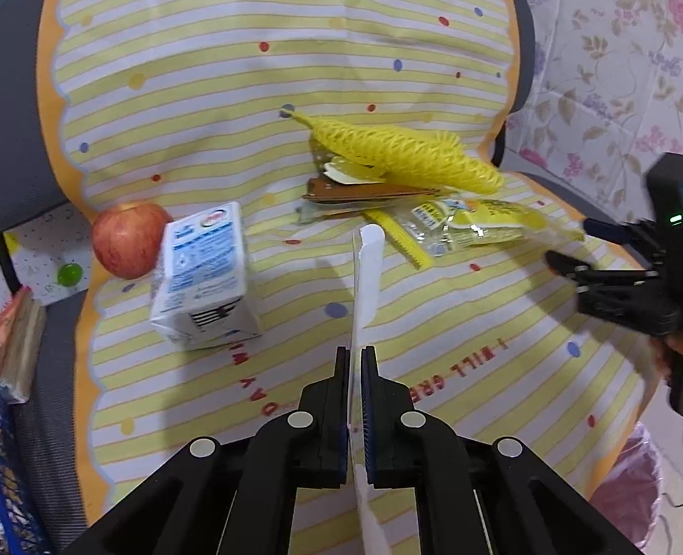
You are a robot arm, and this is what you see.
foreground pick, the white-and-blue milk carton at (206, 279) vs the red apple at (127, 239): The white-and-blue milk carton.
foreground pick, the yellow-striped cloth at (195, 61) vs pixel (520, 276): The yellow-striped cloth at (195, 61).
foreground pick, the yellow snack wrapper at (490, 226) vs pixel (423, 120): The yellow snack wrapper at (490, 226).
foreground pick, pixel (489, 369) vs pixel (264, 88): Pixel (489, 369).
